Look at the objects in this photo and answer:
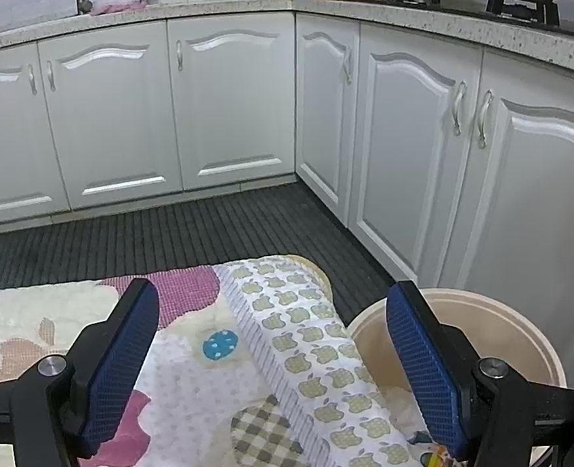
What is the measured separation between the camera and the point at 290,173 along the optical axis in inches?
65.49

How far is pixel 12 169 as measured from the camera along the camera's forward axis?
4.043 feet

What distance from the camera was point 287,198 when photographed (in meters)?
1.591

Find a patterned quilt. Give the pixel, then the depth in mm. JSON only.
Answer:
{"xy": [212, 417], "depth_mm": 278}

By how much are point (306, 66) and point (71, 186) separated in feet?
3.211

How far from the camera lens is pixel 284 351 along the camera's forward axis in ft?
1.088

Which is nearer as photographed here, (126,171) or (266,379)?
(266,379)

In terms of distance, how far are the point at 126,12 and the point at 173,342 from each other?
1.186m

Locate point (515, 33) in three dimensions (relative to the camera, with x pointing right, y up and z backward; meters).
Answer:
(0.366, 0.302, -0.504)

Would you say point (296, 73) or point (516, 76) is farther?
point (296, 73)

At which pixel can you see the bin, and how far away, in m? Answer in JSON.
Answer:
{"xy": [508, 318], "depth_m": 0.446}

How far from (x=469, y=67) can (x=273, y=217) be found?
3.095 ft

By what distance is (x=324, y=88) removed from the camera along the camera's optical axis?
1.256m

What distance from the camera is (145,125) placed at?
1.350m

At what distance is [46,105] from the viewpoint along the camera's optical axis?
1167 millimetres

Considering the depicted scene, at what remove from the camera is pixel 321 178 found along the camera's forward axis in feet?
4.697

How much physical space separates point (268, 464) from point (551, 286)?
0.584 m

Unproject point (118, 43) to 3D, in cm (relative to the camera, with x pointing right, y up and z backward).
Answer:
(-56.3, 62.1, -115.6)

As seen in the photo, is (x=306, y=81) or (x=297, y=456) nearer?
(x=297, y=456)
